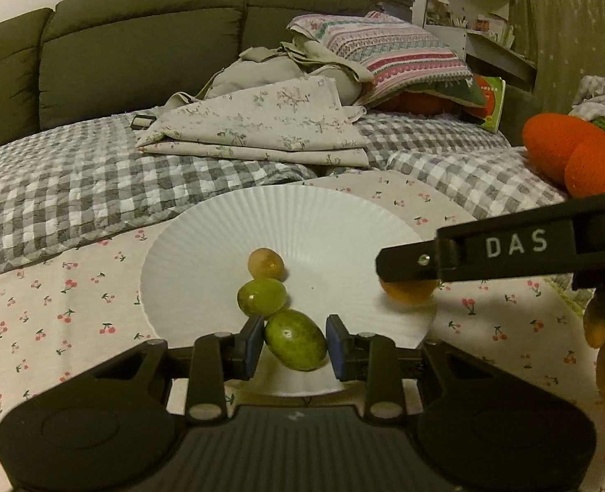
- Does pixel [345, 66] lie farther from the camera than pixel [319, 311]? Yes or no?
- yes
- Distance of pixel [509, 447] from the lens? Answer in a sentence.
- The estimated depth of pixel [509, 447] from the camera is 42 millimeters.
- i need the depth for pixel [167, 86]
Answer in a sentence.
- Seen from the camera, pixel [167, 86] lies at a depth of 634 millimeters.
- closer to camera: pixel [370, 251] or pixel [475, 77]? Answer in a sentence.
- Between pixel [370, 251] and pixel [475, 77], the one more in the foreground is pixel [370, 251].
